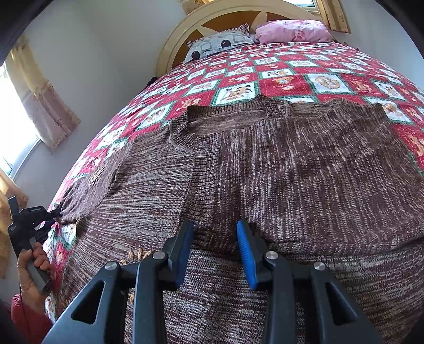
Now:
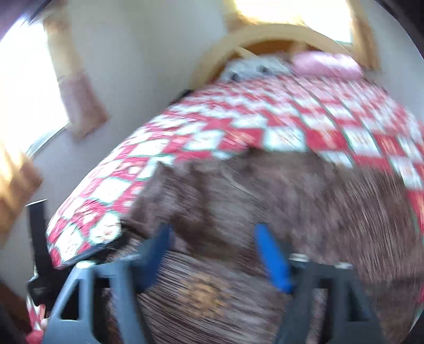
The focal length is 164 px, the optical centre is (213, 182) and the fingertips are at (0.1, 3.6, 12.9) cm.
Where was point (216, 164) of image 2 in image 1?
[161, 132]
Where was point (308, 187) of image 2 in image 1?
[257, 130]
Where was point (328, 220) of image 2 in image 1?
[288, 167]
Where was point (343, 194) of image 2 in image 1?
[305, 133]
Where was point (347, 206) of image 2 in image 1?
[315, 145]
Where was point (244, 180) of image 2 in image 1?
[183, 139]
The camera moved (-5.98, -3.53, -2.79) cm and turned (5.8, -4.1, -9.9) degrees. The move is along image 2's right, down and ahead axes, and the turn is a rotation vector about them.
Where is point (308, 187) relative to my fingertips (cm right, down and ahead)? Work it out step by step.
Match in image 1: (257, 130)
Lens distortion: too large to triangulate
Estimated depth ≈ 19.3 cm
Right of the camera ≈ 12.6 cm
Down from the camera ≈ 0.7 cm
From the fingertips = (right, down, depth) − fingertips = (12.6, 0.7, 19.3) − (0.1, 3.6, 12.9) = (12.5, -2.9, 6.4) cm
Would closing now pinch that exact spot? no
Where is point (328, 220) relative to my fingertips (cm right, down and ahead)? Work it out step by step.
Match in image 1: (288, 167)
Lens distortion: too large to triangulate
Estimated depth ≈ 14.8 cm
Right of the camera ≈ 13.0 cm
Down from the camera ≈ 4.4 cm
From the fingertips = (right, down, depth) − fingertips = (13.0, 4.4, 14.8) − (0.1, 3.6, 12.9) = (12.9, 0.8, 1.9) cm
Would closing now pinch that exact spot? no
